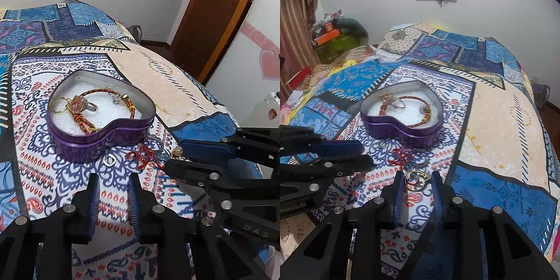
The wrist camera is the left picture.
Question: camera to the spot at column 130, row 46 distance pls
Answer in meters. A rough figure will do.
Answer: 0.34 m

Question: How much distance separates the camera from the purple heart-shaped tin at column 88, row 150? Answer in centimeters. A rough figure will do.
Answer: 12 cm

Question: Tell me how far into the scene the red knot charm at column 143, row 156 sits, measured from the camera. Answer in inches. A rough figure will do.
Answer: 6 in

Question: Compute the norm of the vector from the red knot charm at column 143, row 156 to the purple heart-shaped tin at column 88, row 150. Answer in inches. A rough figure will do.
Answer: 2 in

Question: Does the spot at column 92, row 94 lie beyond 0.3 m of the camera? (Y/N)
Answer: N

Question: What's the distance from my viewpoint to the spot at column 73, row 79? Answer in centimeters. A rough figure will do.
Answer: 15 cm

